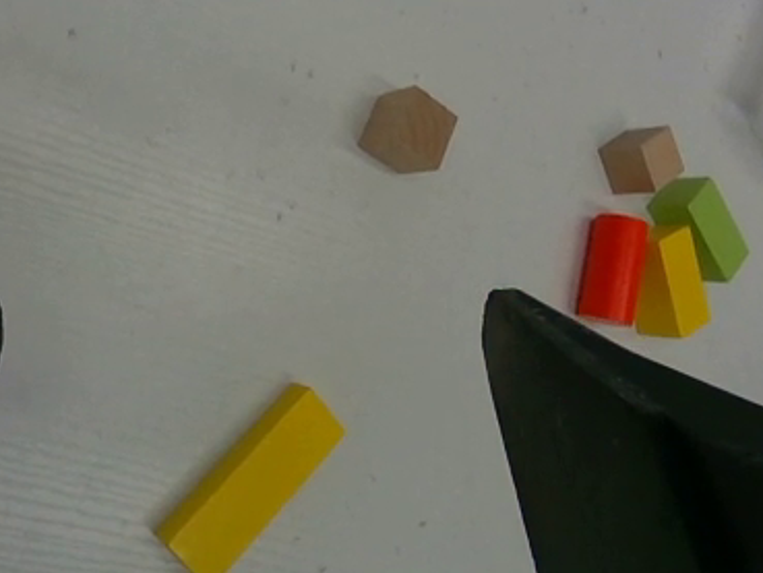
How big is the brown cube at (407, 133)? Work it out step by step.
True span ≈ 3.3 cm
Endpoints: (393, 168), (425, 92)
Apparent span = √((425 − 393)² + (168 − 92)²) = 82 px
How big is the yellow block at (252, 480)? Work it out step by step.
True span ≈ 7.4 cm
Endpoints: (182, 561), (321, 403)
Apparent span = √((321 − 182)² + (561 − 403)²) = 210 px
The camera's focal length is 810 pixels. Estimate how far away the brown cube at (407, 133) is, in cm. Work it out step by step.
Distance from the camera = focal length × true span ÷ apparent span = 810 × 3.3 ÷ 82 = 32.6 cm
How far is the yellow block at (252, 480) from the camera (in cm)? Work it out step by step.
Distance from the camera = focal length × true span ÷ apparent span = 810 × 7.4 ÷ 210 = 28.5 cm
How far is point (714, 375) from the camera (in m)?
0.44
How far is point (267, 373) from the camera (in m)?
0.30
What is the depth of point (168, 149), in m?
0.29
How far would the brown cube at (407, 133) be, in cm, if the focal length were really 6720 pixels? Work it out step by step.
Distance from the camera = focal length × true span ÷ apparent span = 6720 × 3.3 ÷ 82 = 270.4 cm
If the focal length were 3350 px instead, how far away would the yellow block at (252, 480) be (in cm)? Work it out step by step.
Distance from the camera = focal length × true span ÷ apparent span = 3350 × 7.4 ÷ 210 = 118.0 cm
